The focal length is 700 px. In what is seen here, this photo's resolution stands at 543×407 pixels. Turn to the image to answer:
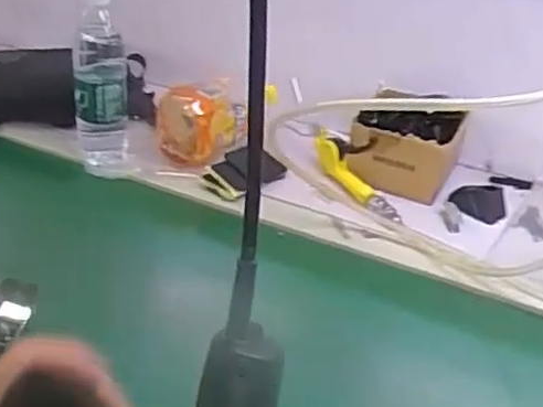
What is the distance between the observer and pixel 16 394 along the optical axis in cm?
31.6

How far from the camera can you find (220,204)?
86.3cm

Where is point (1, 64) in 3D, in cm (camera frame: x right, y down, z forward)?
(-40.7, -21.0, 105.2)

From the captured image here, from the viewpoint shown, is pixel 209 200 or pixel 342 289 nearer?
pixel 342 289

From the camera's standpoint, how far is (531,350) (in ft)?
2.229

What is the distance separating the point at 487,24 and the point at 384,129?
0.196 metres

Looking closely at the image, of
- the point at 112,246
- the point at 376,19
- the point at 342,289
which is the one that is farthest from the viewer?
the point at 376,19

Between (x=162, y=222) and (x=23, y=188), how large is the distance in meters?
0.206

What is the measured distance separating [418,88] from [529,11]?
164 mm

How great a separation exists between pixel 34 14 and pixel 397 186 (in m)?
0.755

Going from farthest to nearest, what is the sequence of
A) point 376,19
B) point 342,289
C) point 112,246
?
1. point 376,19
2. point 112,246
3. point 342,289

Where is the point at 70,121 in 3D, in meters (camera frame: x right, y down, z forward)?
(-0.280, -0.113, 0.971)

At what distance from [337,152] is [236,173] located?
0.138m

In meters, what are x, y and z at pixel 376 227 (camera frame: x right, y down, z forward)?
(0.123, 0.028, 0.828)

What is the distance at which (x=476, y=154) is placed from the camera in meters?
0.987

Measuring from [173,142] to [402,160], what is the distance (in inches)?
11.62

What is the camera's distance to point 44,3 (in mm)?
1242

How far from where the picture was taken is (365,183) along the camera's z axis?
898mm

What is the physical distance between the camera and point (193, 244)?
808mm

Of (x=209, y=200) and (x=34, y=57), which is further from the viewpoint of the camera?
(x=34, y=57)

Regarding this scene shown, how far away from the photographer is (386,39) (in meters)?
0.964

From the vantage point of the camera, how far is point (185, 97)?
34.99 inches

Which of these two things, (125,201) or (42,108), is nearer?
(125,201)
